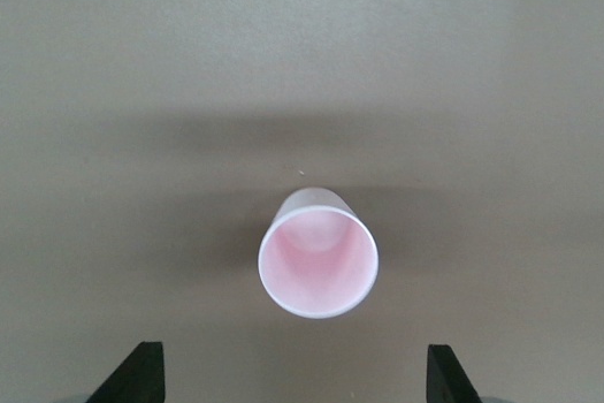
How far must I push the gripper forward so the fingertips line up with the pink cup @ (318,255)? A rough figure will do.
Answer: 8 inches
